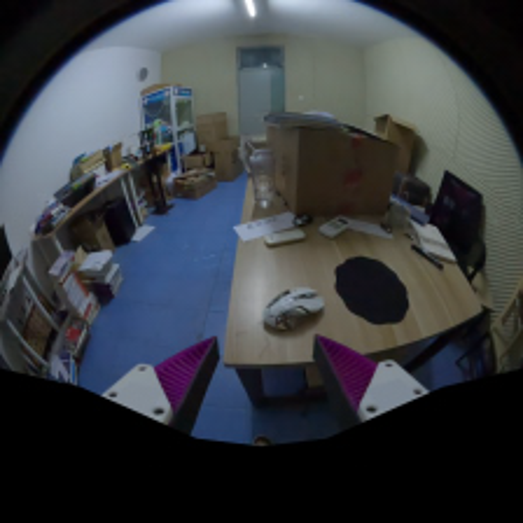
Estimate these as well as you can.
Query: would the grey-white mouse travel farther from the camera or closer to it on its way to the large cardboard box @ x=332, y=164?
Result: farther
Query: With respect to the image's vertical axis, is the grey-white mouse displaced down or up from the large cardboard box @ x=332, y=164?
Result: down
